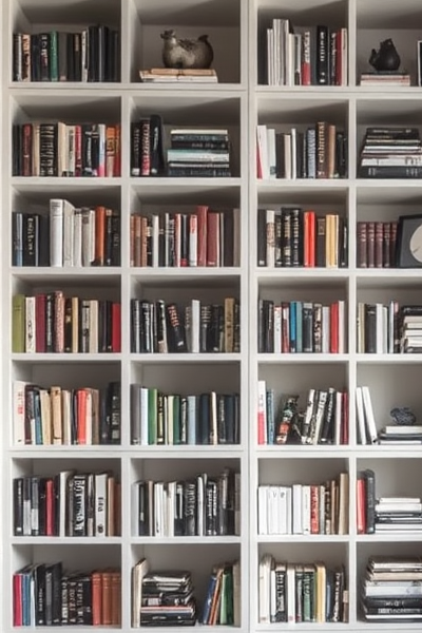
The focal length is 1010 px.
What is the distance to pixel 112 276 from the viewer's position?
439 cm

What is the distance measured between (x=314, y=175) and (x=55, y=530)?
1.86 metres

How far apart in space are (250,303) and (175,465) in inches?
33.0

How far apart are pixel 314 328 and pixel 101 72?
1.36 m

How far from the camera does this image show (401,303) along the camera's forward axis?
4.56 metres

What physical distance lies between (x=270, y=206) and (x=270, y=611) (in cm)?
181

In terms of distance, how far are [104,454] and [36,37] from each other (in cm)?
174

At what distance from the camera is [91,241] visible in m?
4.39

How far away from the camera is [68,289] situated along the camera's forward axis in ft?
15.3

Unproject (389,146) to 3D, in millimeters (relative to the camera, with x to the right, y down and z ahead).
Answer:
(769, -716, 4431)

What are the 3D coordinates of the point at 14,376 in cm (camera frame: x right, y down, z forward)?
(-81, 26, 435)

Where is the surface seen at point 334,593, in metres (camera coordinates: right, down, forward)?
(0.52, 1.18, 4.19)

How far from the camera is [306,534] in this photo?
4.18 metres

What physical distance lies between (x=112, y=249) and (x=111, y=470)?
0.92 m

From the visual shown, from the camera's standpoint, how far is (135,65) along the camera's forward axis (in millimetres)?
4788

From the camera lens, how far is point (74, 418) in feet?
14.1

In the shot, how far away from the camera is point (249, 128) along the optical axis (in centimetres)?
438

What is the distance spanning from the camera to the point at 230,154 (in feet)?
14.8
